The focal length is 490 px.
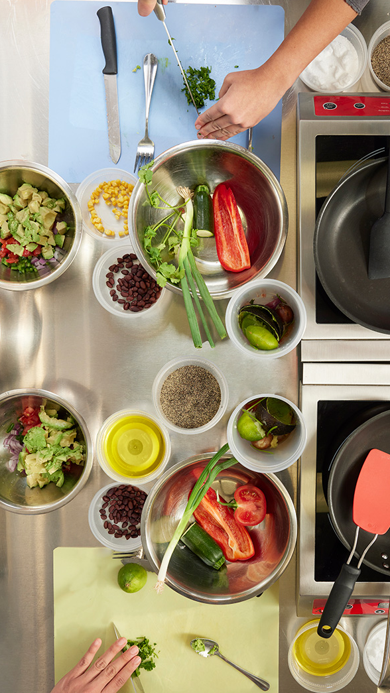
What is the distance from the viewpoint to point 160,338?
119 centimetres

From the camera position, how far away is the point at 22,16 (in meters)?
1.20

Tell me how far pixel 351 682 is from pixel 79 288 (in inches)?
46.1

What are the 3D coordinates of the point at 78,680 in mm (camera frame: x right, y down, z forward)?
(-276, 792, 1133)

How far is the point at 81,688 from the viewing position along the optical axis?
1.12 meters

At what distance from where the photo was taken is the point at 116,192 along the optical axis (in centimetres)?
117

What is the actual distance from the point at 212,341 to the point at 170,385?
147 mm

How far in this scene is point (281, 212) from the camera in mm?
1024

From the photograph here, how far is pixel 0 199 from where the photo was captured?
1.10m

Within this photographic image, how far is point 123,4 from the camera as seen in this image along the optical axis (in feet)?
3.89

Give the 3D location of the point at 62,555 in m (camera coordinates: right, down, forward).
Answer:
(-0.33, 0.52, 1.19)

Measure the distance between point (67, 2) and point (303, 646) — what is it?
1.66 meters

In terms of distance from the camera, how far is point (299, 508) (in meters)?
1.13

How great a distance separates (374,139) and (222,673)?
1.31m

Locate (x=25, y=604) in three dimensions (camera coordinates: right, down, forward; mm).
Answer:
(-424, 645, 1200)

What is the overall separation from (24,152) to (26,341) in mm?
462

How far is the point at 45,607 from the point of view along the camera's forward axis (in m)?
1.20

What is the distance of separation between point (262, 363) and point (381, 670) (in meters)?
0.72
